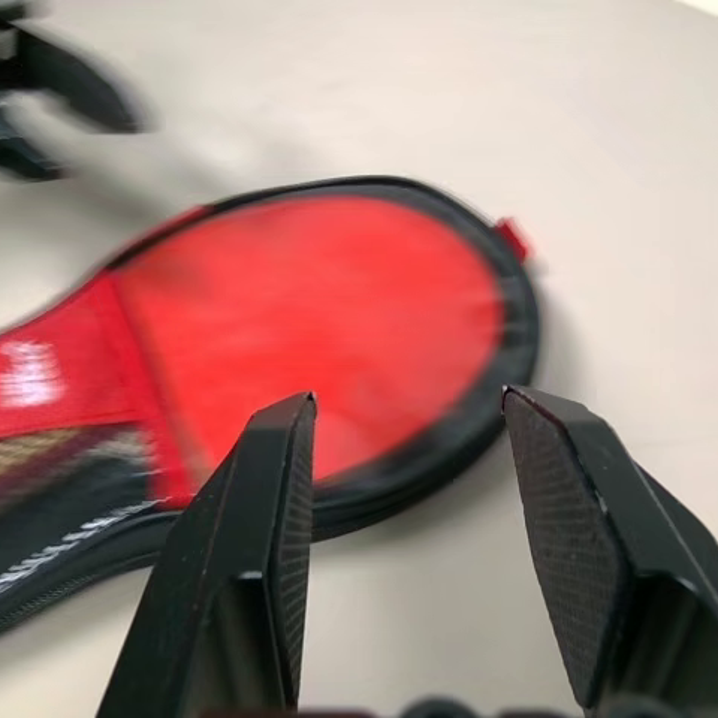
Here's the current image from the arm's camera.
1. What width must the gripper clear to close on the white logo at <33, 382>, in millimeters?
23
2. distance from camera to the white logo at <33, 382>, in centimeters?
21.4
